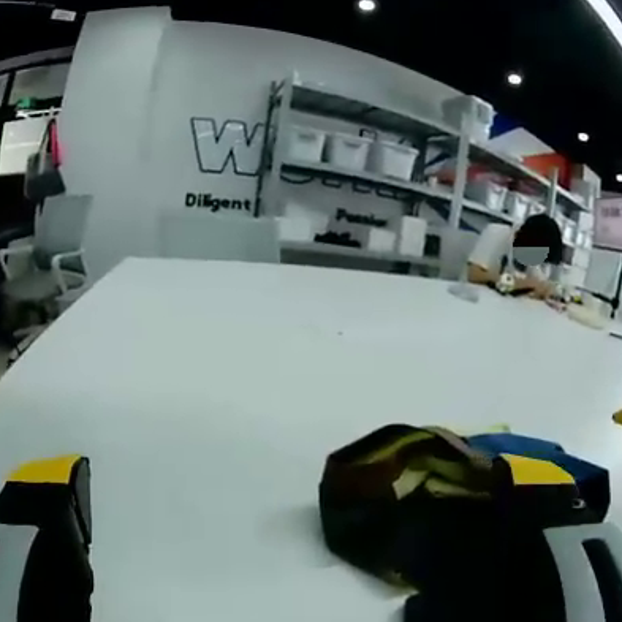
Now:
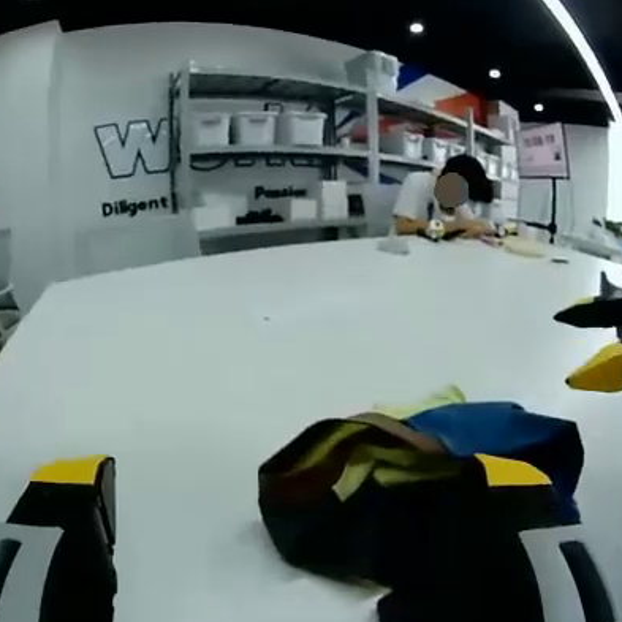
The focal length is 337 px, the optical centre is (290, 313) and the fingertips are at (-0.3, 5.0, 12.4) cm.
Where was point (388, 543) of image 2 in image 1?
[427, 549]
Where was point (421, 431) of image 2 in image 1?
[476, 449]
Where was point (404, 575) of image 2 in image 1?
[435, 579]
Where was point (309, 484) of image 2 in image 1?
[370, 477]
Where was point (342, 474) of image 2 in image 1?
[401, 474]
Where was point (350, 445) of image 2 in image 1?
[412, 452]
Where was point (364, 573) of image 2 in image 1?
[399, 569]
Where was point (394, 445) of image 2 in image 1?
[450, 458]
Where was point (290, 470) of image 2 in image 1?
[356, 462]
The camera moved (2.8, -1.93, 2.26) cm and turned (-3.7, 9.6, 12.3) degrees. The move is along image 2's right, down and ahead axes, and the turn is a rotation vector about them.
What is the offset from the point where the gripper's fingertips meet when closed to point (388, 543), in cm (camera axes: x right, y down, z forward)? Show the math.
Same point in image 1: (427, 549)
Lens distortion: significant, but it mostly cancels in the depth
With the camera's turn undone = (427, 549) rotated by (3.7, -9.6, -12.3) degrees = (401, 480)
Parallax in y = 480 - 543 = -63 px
Pixels from centre = 480 - 313 = 167 px
Depth = (focal length * move down - pixels from centre * move ahead) / parallax = (337 * (-1.93) - 167 * 2.26) / (-63) = (-650.41 - 377.42) / (-63) = -1027.83 / (-63) = 16.3 cm
Right of the camera ≈ 5.9 cm
Down from the camera ≈ 14.0 cm
Offset = (right, down, depth) - fingertips = (5.9, 14.0, 16.3) - (-0.3, 5.0, 12.4) = (6.2, 9.0, 3.9) cm
Between the fingers? no
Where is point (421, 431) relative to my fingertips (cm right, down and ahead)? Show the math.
Same point in image 1: (476, 449)
Lens distortion: too large to triangulate
Estimated depth ≈ 18.9 cm
Right of the camera ≈ 8.1 cm
Down from the camera ≈ 7.3 cm
Offset = (right, down, depth) - fingertips = (8.1, 7.3, 18.9) - (-0.3, 5.0, 12.4) = (8.4, 2.3, 6.5) cm
Between the fingers? no
